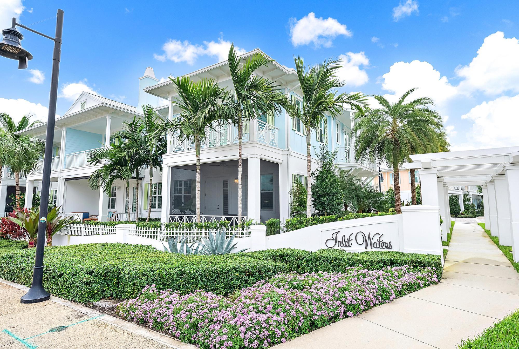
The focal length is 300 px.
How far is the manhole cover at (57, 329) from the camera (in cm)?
392.0
